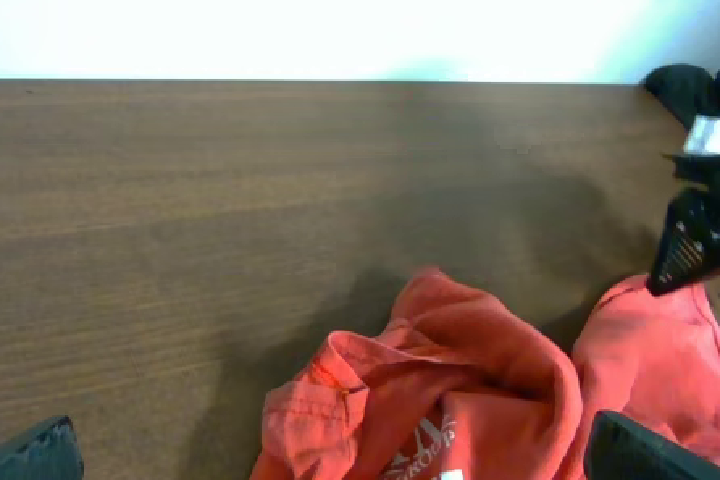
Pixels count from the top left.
The distance from the camera to the red fabric seen at (426, 427) comes out to 265 millimeters.
Horizontally, the red fabric seen at (426, 427) is offset from the gripper to the right.
